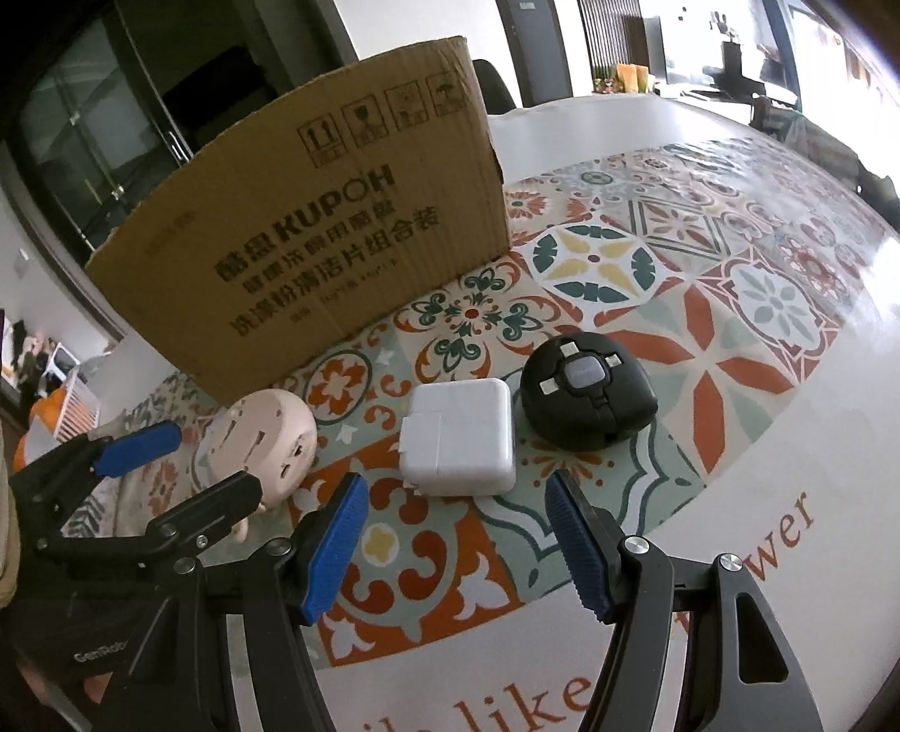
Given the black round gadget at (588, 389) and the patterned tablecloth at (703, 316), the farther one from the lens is the patterned tablecloth.
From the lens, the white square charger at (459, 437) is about 12.9 cm away.
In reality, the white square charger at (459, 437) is 4.4 cm wide.
